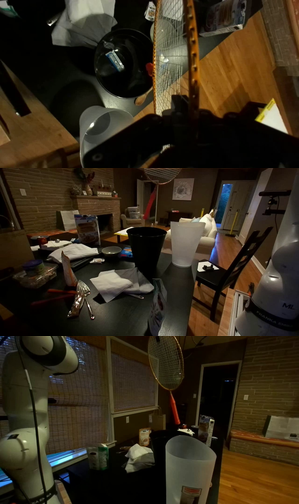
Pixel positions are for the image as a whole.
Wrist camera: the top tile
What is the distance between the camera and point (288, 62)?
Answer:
2.80m.
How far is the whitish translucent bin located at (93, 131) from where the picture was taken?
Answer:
0.90m.
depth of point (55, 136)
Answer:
1.50m.
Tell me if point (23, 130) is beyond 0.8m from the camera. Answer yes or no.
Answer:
Yes.
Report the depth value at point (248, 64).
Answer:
2.60m.
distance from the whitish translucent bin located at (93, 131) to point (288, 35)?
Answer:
3.09m.
